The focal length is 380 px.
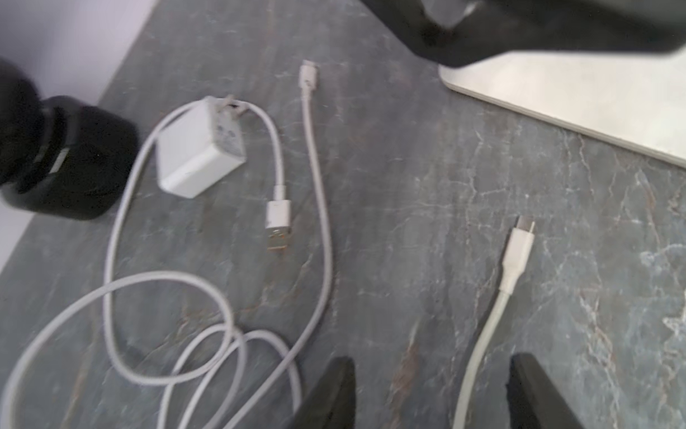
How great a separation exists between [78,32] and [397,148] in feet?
1.308

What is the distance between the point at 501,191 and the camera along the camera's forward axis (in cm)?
18.3

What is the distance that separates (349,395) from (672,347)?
13.2 centimetres

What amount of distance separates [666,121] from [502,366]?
0.125 meters

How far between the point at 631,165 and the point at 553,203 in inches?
1.51

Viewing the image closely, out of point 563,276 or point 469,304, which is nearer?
point 563,276

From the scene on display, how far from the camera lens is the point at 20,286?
422 mm

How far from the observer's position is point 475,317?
18.0 centimetres

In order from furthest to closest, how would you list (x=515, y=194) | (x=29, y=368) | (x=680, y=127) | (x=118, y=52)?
1. (x=118, y=52)
2. (x=29, y=368)
3. (x=515, y=194)
4. (x=680, y=127)

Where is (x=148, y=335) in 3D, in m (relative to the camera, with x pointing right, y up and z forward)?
(-0.128, -0.076, 0.309)

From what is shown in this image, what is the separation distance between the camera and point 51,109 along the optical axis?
0.335 meters

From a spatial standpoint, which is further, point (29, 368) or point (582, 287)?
point (29, 368)

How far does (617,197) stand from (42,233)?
48.3cm

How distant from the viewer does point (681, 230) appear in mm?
135

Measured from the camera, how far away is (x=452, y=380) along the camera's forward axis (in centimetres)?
18.2

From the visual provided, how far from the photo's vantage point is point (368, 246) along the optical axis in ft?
0.730

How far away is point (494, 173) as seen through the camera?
187 mm

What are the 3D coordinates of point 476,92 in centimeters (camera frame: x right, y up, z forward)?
(7.3, 6.2, 19.0)

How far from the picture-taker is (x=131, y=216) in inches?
14.08

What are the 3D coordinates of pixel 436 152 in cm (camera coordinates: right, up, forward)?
(5.4, 3.3, 20.9)

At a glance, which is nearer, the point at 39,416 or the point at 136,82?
the point at 39,416

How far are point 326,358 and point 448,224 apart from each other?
0.096 m

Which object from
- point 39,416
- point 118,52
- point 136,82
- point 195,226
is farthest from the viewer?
point 118,52
